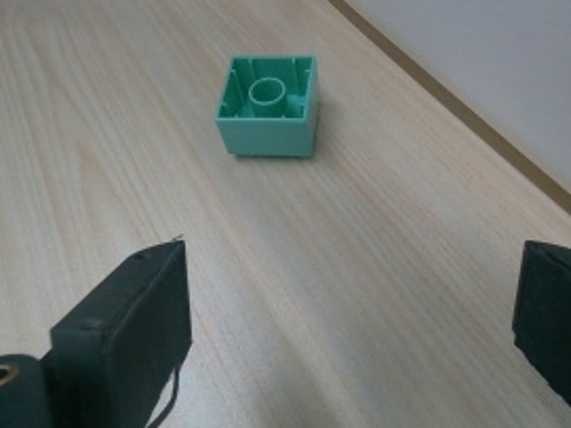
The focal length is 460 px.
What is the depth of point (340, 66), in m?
0.19
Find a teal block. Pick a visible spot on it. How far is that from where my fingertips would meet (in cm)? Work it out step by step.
Where the fingertips would meet: at (347, 262), depth ≈ 11.2 cm
Teal block: at (266, 114), depth ≈ 16.1 cm
Ahead = object depth - fingertip depth = 16.1 - 11.2 = 4.9 cm
Right of the fingertips ≈ -2.4 cm
Down from the fingertips ≈ -4.9 cm
Straight-line distance = sqrt(ahead^2 + right^2 + down^2) = sqrt(4.9^2 + (-2.4)^2 + (-4.9)^2) = 7.3 cm
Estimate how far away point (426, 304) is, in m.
0.14
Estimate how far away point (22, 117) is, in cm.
19.8
